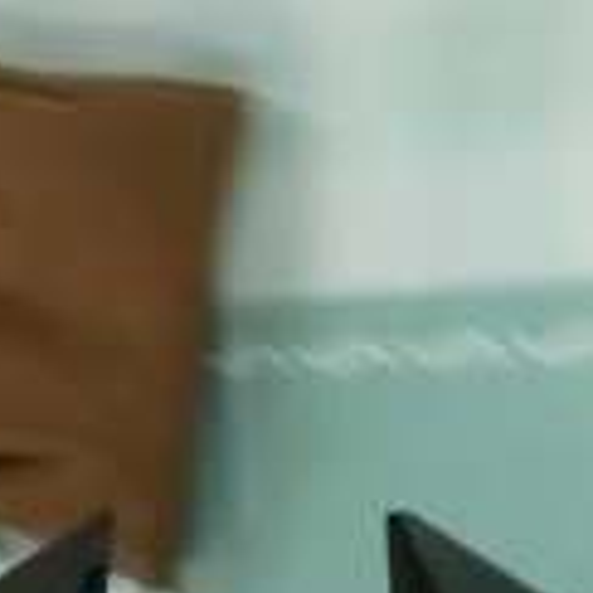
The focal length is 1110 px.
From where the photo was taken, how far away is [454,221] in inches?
13.13

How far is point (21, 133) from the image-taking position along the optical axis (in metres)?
0.395

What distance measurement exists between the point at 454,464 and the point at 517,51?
0.123m

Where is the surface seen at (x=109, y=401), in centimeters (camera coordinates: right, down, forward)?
(-6.7, 3.7, 39.5)

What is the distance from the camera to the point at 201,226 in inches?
14.87

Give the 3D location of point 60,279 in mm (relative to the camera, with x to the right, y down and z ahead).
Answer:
(-85, -6, 396)

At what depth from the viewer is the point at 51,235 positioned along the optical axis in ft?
1.299

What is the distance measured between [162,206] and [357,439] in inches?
4.09

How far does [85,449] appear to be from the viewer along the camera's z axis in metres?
0.397

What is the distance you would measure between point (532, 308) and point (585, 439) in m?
0.040

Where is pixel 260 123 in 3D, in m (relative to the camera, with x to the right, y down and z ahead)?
(-0.012, -0.056, 0.365)

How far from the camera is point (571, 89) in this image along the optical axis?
312 mm

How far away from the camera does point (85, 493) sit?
1.309 feet

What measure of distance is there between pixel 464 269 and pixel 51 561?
19.4 centimetres

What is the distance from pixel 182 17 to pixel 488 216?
4.98 inches

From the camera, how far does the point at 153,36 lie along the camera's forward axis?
0.381m

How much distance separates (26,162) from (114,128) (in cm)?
3.7

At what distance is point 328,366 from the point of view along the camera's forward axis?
0.361 metres
